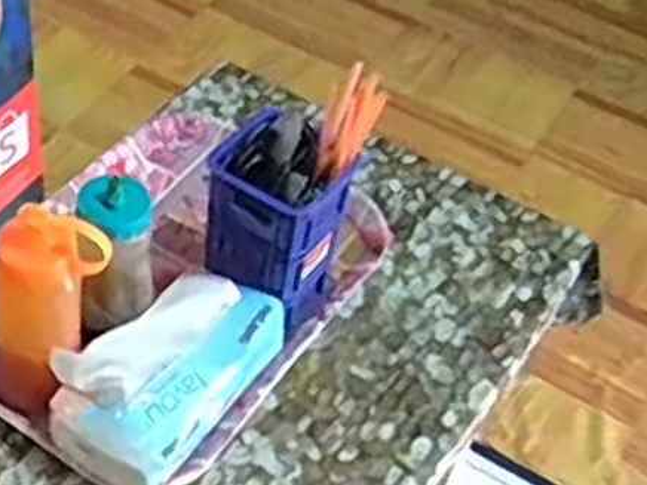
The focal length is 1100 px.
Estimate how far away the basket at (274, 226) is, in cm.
95.4
